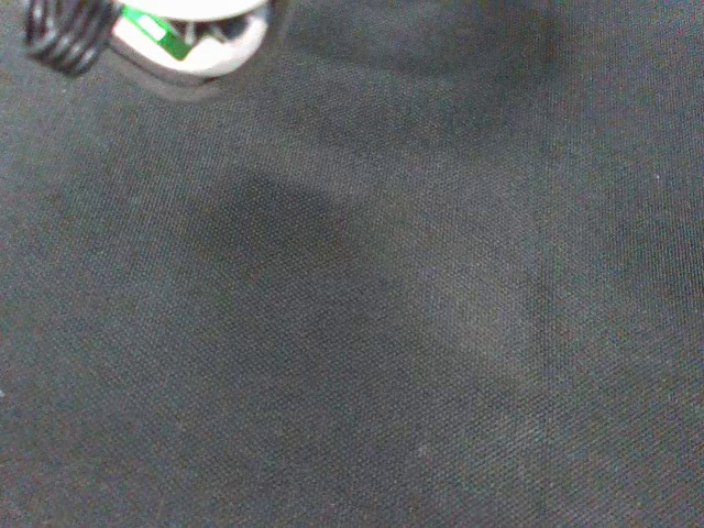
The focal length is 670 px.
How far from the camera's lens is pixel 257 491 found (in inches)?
4.71

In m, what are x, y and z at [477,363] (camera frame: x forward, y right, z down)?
(0.132, 0.024, 0.019)

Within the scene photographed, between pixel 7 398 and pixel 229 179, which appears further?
pixel 229 179

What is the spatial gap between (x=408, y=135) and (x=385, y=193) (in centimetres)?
1.6

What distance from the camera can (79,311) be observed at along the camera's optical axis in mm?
130

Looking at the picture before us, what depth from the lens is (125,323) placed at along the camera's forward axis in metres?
0.13

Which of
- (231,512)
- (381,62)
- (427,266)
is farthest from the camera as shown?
(381,62)

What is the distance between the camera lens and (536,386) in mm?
131

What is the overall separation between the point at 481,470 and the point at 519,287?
3.8 centimetres

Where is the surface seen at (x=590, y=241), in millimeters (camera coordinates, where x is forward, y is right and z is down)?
(145, 50, -5)

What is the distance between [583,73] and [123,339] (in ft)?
0.40

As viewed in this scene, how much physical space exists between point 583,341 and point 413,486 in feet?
0.15

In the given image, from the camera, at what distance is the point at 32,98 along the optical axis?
15.0 cm

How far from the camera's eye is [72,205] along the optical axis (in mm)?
140

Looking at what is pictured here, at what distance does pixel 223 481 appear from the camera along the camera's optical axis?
0.393 feet

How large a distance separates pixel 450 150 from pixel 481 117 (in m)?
0.01

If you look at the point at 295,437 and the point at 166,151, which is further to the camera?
the point at 166,151

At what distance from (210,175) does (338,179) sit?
27 mm

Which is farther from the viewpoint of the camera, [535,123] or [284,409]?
[535,123]

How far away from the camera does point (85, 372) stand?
12.6 cm

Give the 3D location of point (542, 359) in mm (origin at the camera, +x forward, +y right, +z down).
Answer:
(133, 37, 19)

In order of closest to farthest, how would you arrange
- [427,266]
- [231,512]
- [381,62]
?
[231,512]
[427,266]
[381,62]

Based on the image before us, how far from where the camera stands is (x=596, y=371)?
133 millimetres
